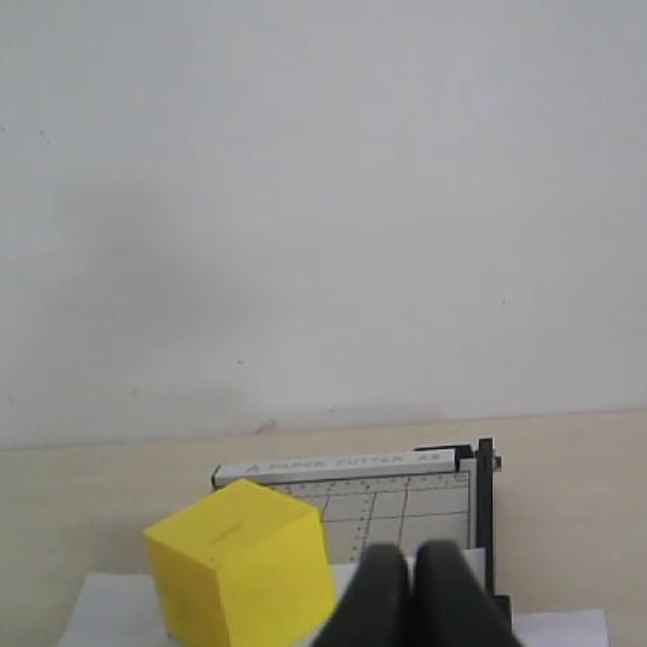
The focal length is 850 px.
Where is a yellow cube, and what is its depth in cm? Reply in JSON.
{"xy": [241, 576], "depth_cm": 37.8}
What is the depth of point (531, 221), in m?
0.62
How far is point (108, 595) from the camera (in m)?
0.45
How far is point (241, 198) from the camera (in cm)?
64.0
